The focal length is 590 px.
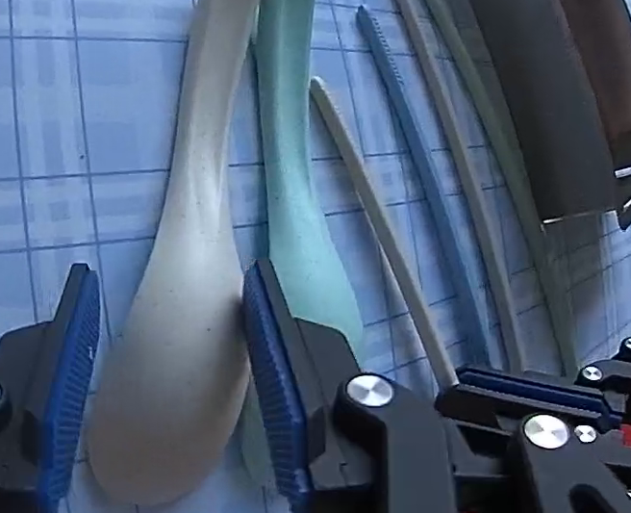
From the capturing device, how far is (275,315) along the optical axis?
10.3 cm

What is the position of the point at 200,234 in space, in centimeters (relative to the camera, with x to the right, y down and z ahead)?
(-2.6, -0.5, 13.3)

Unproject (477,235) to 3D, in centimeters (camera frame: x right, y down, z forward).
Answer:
(5.9, -0.6, 21.1)

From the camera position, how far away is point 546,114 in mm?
220

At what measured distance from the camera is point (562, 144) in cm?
21.9

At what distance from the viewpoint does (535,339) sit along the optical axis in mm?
233

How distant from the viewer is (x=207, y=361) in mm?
123

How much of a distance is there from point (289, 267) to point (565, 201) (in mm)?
135

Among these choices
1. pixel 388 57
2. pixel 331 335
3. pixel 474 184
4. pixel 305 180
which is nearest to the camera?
pixel 331 335

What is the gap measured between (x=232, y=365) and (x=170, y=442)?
22mm

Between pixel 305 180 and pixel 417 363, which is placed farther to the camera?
pixel 417 363

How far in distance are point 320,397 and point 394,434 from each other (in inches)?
0.52

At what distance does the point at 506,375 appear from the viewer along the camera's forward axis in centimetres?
18.3

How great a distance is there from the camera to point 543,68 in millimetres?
213

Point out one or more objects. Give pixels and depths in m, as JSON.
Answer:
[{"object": "beige spoon", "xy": [188, 291], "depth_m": 0.125}]

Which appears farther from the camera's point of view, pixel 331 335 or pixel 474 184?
pixel 474 184

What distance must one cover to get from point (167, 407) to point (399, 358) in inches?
3.37

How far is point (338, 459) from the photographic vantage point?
0.254 ft
